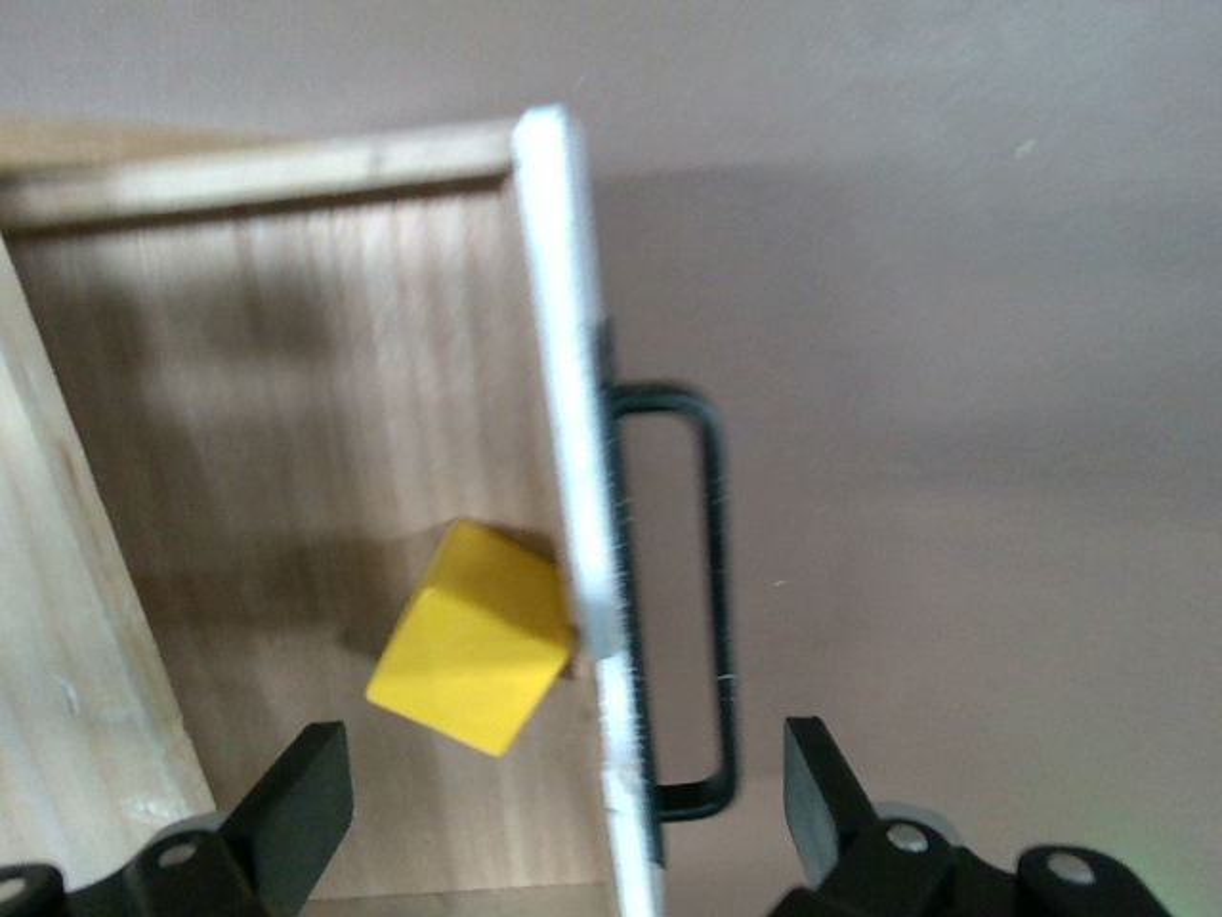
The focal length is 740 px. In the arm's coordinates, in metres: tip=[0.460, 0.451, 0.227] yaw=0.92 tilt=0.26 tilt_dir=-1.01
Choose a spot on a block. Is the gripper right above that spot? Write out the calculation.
Block: at (482, 640)
Where the gripper would land: (587, 630)
Error right in the picture ≈ -0.032 m
Error up in the picture ≈ -0.012 m
Picture right, in the arm's axes = (cos(yaw), sin(yaw)) = (cos(0.92), sin(0.92)) = (0.606, 0.796)
Picture up, in the arm's axes = (-sin(yaw), cos(yaw)) = (-0.796, 0.606)
Move = error right × picture right + error up × picture up = -0.032 × (0.606, 0.796) + (-0.012) × (-0.796, 0.606) = (-0.010, -0.033) m
Target = tip + move = (0.460, 0.451) + (-0.010, -0.033) = (0.450, 0.418) m
Length of the move = √((-0.010)² + (-0.033)²) = 0.034 m
Lined up (within 0.02 m)? 0.034 ≥ 0.02, so no
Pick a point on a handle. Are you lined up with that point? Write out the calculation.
Handle: at (694, 801)
Where the gripper would land: (587, 630)
Error right in the picture ≈ 0.032 m
Error up in the picture ≈ -0.100 m
Picture right, in the arm's axes = (cos(yaw), sin(yaw)) = (cos(0.92), sin(0.92)) = (0.606, 0.796)
Picture up, in the arm's axes = (-sin(yaw), cos(yaw)) = (-0.796, 0.606)
Move = error right × picture right + error up × picture up = 0.032 × (0.606, 0.796) + (-0.100) × (-0.796, 0.606) = (0.099, -0.035) m
Target = tip + move = (0.460, 0.451) + (0.099, -0.035) = (0.559, 0.416) m
Length of the move = √(0.099² + (-0.035)²) = 0.105 m
Lined up (within 0.02 m)? 0.105 ≥ 0.02, so no
